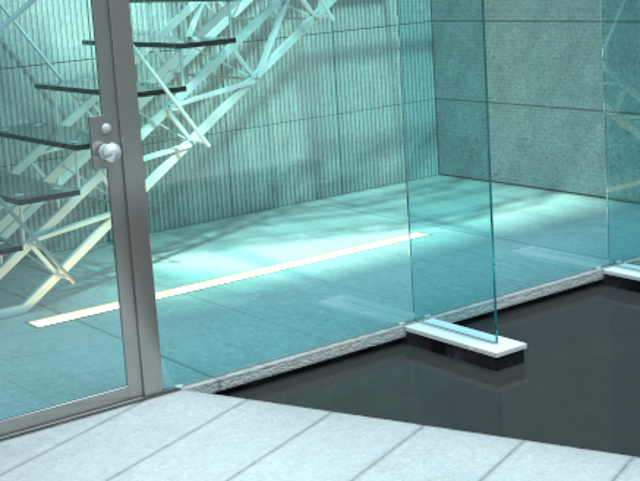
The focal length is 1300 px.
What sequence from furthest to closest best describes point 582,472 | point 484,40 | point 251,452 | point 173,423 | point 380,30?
point 380,30
point 484,40
point 173,423
point 251,452
point 582,472

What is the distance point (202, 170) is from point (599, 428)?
4.23 feet

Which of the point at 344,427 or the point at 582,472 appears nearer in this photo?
the point at 582,472

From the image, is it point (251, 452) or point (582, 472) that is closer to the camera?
point (582, 472)

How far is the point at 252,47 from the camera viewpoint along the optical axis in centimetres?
372

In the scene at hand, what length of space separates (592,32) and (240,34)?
148cm

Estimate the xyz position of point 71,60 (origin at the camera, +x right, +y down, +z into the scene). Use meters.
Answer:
(-0.65, -0.47, 3.39)

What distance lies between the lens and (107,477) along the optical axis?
3.11 m

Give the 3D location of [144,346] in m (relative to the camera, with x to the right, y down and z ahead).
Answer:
(-0.49, 0.29, 3.63)

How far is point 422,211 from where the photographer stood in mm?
4095

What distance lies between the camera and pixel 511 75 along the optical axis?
4352 mm

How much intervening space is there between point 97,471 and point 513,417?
3.65 ft

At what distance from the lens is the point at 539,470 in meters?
3.00

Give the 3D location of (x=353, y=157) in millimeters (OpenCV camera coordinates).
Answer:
(104, -256, 3994)

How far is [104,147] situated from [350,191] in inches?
34.6

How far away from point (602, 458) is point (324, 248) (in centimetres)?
123

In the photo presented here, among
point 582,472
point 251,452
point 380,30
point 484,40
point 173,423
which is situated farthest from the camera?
point 380,30

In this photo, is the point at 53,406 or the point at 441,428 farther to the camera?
the point at 53,406

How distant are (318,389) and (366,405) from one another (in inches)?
8.3

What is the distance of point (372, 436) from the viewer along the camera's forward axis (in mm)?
3266

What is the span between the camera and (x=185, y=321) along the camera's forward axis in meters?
3.71

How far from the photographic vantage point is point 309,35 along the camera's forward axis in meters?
3.83

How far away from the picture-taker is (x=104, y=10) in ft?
11.2
